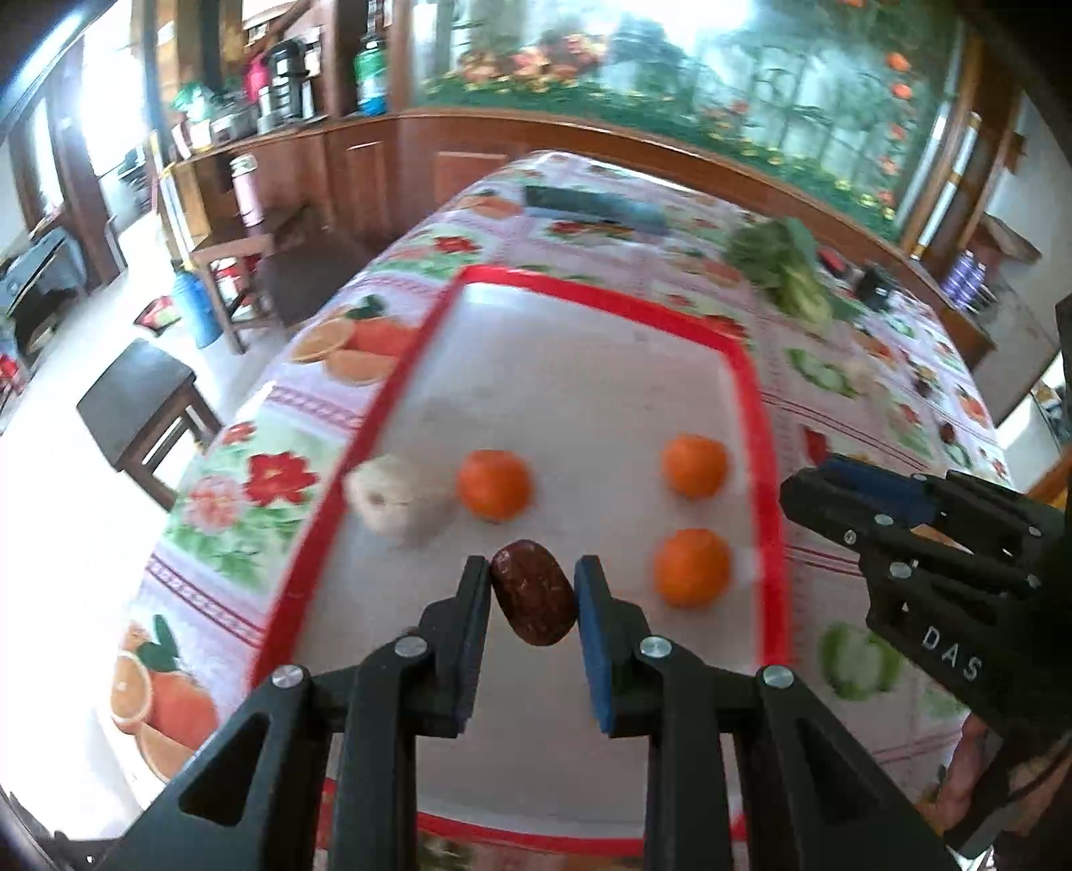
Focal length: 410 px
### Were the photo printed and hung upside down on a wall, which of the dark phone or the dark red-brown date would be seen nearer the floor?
the dark phone

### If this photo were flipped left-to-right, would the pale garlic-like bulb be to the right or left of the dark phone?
right

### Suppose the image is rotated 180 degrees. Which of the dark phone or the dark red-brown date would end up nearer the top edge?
the dark red-brown date

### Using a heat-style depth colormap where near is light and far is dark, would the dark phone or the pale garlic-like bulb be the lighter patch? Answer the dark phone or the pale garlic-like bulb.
the pale garlic-like bulb

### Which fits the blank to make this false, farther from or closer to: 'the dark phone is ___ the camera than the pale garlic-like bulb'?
closer to

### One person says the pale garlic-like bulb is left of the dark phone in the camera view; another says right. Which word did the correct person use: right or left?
left

